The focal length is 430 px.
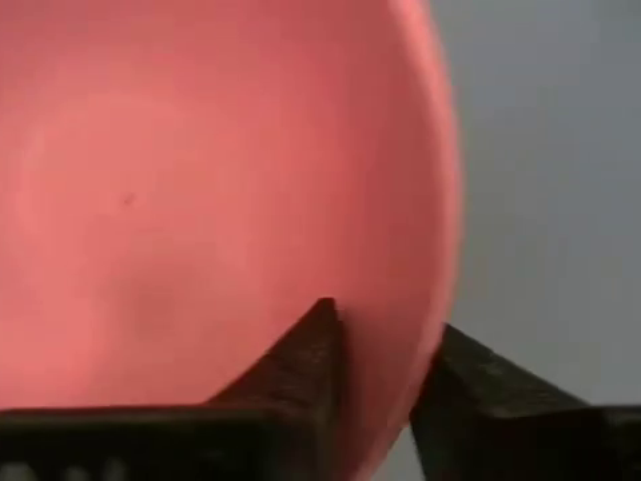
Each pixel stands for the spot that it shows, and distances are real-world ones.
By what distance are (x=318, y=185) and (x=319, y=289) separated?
2.6 cm

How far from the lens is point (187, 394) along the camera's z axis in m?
0.122

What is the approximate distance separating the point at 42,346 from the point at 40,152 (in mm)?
57

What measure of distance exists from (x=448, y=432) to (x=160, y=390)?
0.087 meters

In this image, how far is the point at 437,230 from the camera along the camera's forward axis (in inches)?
2.96

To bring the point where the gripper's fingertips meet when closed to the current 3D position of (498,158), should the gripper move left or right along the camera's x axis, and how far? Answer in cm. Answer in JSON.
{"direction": "right", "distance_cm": 5.8}

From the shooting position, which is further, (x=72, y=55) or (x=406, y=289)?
(x=72, y=55)

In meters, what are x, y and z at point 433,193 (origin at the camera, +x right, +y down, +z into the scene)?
(0.020, -0.008, 0.075)

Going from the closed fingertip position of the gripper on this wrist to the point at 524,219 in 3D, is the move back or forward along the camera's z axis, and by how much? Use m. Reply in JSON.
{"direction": "forward", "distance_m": 0.057}

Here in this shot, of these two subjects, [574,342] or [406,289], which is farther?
[574,342]

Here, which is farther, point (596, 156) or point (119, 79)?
point (596, 156)

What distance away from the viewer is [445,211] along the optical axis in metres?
0.074

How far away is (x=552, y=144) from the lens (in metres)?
0.170

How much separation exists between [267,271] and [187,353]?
3.4cm

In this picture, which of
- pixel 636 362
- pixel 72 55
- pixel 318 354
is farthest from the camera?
pixel 636 362

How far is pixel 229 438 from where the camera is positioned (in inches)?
1.39

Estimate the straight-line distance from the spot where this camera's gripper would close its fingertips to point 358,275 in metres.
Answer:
0.018

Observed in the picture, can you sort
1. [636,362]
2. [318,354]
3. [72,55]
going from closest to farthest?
[318,354], [72,55], [636,362]

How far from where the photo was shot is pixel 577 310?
0.538 feet

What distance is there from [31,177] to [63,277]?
3.0 centimetres

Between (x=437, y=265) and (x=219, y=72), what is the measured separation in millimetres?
77

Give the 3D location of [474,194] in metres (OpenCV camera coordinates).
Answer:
(0.059, -0.018, 0.164)

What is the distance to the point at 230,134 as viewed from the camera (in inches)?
4.70

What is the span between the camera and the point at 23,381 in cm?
12.6

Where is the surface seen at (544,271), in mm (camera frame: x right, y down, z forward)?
(86, 12, 164)

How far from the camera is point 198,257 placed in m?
0.125

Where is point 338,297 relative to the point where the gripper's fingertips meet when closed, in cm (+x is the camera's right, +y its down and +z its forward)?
(-0.8, -0.7, -0.9)
